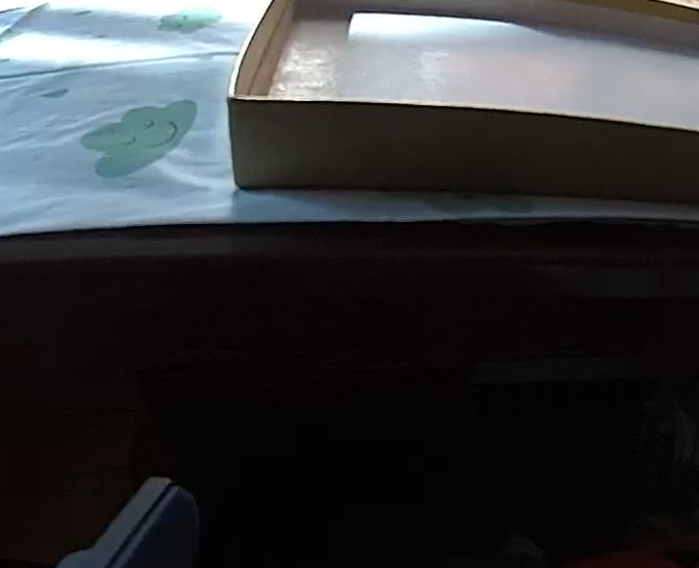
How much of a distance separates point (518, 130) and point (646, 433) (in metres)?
0.178

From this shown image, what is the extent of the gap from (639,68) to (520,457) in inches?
8.45

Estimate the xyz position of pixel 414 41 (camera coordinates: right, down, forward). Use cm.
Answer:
(3.0, -12.5, 31.0)

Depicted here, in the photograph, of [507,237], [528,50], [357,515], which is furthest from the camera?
[528,50]

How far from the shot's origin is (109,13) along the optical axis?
364mm

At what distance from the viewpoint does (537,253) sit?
0.167m

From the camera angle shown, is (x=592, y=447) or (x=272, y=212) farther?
(x=592, y=447)

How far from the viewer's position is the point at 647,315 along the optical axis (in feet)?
0.603

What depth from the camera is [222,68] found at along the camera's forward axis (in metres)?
0.270

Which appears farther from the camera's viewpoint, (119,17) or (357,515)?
(119,17)

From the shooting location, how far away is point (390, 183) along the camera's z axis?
18.1 cm

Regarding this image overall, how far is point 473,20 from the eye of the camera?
35.3cm

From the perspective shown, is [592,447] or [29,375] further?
[592,447]

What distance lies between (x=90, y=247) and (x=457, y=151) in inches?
4.12

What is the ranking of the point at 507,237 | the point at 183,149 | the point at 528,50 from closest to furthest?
1. the point at 507,237
2. the point at 183,149
3. the point at 528,50

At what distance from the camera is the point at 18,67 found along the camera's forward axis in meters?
0.287

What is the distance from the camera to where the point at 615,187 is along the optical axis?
0.591ft

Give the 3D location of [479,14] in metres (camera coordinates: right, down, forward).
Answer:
(0.075, -0.166, 0.361)

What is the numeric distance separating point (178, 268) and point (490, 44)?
0.752 ft

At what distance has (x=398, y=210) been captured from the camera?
0.170 m

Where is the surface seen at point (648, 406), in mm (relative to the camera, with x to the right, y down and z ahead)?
(142, 59, 278)

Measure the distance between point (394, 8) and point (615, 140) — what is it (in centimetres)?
23.1

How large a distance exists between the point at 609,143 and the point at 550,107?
80 millimetres
